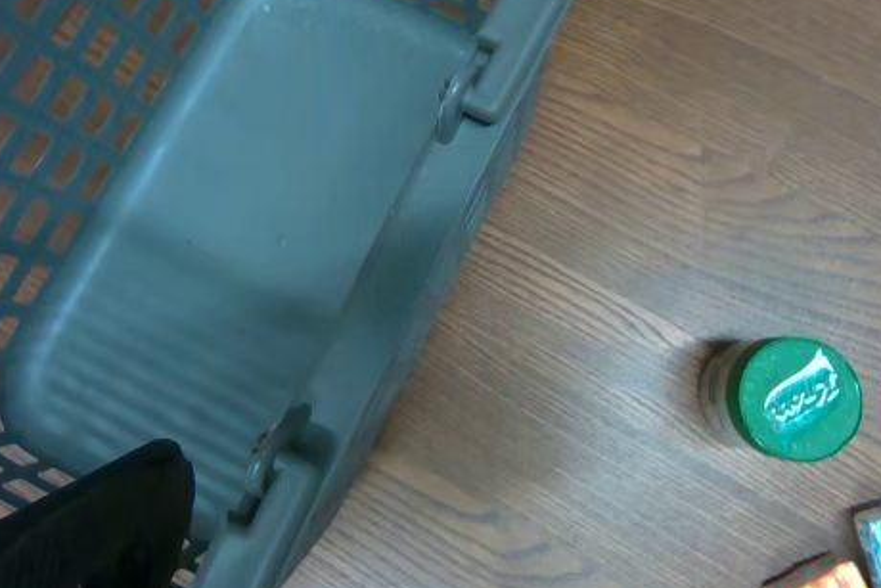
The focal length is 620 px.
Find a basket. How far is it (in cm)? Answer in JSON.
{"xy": [225, 85], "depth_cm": 44.3}
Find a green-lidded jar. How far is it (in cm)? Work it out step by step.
Location: (778, 382)
Opposite edges: (781, 338), (781, 458)
Apparent span = 458 − 338 = 120 px
Physical span ≈ 6.2 cm
Distance = focal length × physical span ÷ apparent span = 620 × 6.2 ÷ 120 = 32.0 cm
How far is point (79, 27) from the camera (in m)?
0.341
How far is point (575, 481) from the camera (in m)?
0.401
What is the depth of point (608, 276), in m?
0.424
